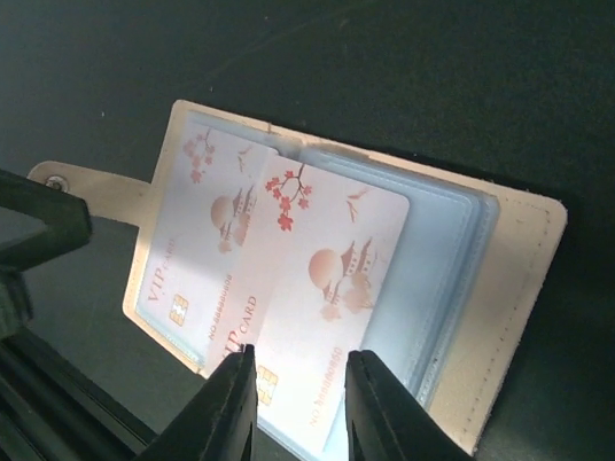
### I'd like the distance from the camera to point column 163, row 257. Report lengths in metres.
The camera is 0.20 m from point column 163, row 257.

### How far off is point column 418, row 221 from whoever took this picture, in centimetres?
13 cm.

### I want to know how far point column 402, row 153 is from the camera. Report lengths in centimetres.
That's 14 cm.

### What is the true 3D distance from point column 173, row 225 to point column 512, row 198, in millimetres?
Roughly 133 mm in a straight line.

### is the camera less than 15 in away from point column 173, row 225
Yes

